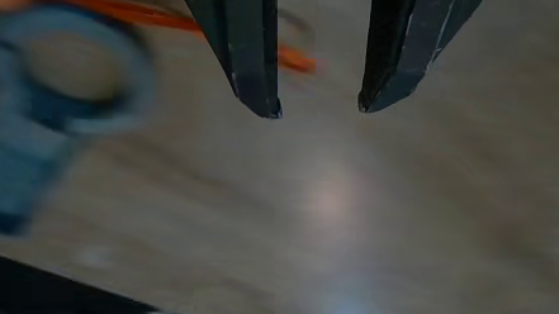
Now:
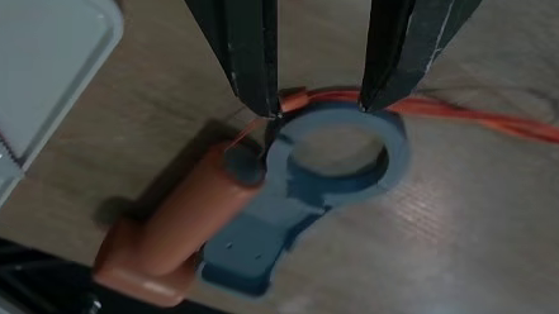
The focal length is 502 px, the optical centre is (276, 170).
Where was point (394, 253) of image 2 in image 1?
[172, 216]
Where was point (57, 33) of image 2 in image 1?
out of view
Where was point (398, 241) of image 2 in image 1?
[169, 201]
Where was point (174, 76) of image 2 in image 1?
out of view
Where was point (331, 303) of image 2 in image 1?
[133, 270]
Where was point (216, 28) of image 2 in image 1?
on the gripper
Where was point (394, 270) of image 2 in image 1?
[181, 235]
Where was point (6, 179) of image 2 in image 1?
out of view
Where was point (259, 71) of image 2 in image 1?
on the gripper
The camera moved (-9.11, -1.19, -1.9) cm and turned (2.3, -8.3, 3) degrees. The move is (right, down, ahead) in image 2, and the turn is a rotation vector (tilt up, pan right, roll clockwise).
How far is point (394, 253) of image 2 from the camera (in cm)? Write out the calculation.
Same point in image 1: (172, 216)
Lens distortion: small
Corrected for the turn = (172, 216) rotated by (-2.3, 8.3, -3) degrees = (249, 239)
Shift in x = 249 - 394 = -145 px
Pixels from centre = 249 - 276 = -27 px
Depth = (focal length × move right - pixels from centre × move ahead) / shift = (502 × (-9.11) - (-27) × (-1.9)) / (-145) = (-4573.22 - 51.3) / (-145) = -4624.52 / (-145) = 31.9 cm
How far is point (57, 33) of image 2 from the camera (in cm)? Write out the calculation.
Same point in image 1: out of view, so can't triangulate
Estimated depth ≈ 19.0 cm
